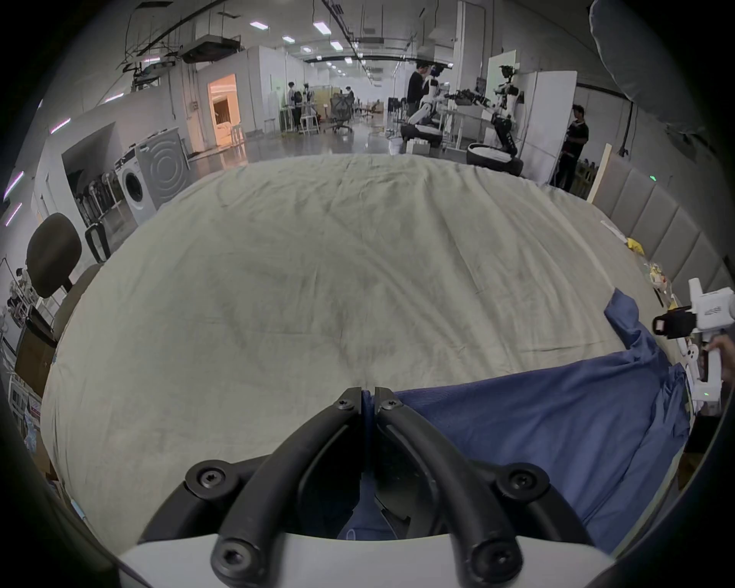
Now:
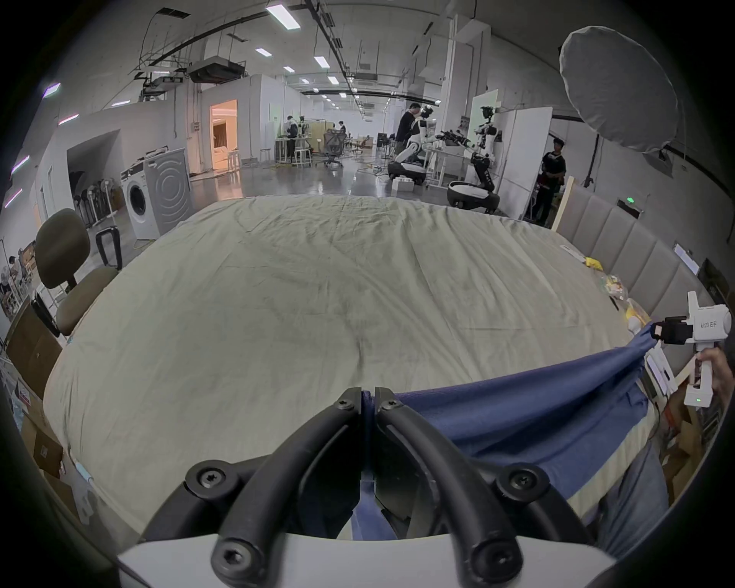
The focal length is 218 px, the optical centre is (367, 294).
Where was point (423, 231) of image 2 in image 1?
[452, 194]
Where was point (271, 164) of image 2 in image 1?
[277, 134]
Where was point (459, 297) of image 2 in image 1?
[514, 293]
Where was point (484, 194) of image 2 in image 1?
[507, 158]
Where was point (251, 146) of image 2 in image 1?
[255, 118]
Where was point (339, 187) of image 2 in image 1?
[349, 152]
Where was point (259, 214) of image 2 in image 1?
[244, 183]
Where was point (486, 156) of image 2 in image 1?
[508, 118]
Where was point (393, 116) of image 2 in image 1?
[404, 80]
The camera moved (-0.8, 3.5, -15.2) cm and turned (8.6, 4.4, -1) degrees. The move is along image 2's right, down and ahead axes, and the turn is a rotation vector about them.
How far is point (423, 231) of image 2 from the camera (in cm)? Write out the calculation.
In image 1: (452, 194)
Lens distortion: too large to triangulate
Depth ≈ 65.3 cm
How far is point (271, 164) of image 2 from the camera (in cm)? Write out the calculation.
In image 1: (277, 134)
Lens distortion: too large to triangulate
Depth ≈ 492.6 cm
